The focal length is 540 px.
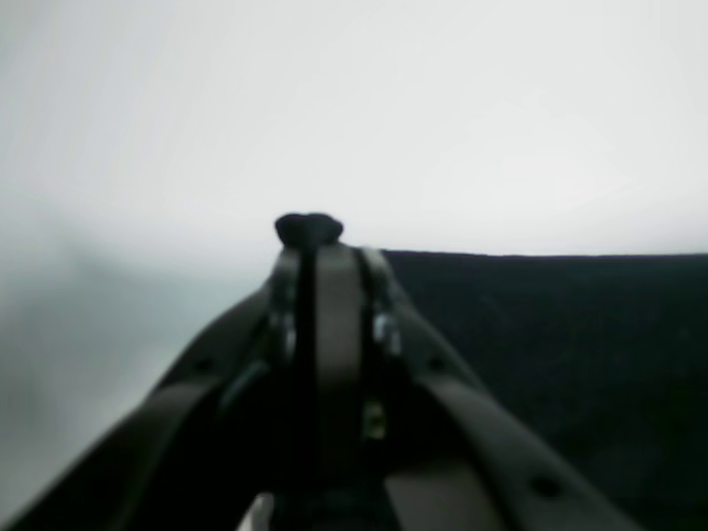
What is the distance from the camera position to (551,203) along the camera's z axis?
0.795ft

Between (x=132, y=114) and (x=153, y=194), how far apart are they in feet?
0.16

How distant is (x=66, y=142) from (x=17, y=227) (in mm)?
52

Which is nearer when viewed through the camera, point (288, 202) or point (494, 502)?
point (494, 502)

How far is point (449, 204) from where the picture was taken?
0.817 ft

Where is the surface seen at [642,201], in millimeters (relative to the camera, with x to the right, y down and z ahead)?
(121, -27, 236)

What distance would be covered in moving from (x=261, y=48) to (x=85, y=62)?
102mm

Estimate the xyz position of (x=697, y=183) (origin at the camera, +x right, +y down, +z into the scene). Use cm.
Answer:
(14.2, -3.4, 23.5)

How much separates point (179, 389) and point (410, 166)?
0.643 ft

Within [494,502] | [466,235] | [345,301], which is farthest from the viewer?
[466,235]

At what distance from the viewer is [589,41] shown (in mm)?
260

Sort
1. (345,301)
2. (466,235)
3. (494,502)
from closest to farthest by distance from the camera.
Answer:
(494,502) < (345,301) < (466,235)

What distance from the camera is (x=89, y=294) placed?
26.1 cm

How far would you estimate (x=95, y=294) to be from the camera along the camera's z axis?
0.853ft

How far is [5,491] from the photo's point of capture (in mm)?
240

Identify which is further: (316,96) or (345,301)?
(316,96)

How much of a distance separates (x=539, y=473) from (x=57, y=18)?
1.164ft

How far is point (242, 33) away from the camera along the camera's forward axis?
0.946ft

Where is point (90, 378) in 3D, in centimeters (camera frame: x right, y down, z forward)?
(-12.6, 5.4, 25.0)

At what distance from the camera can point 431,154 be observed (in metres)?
0.26

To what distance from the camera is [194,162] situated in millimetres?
272

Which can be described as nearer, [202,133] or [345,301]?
[345,301]

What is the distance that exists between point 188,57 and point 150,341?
15.2 centimetres
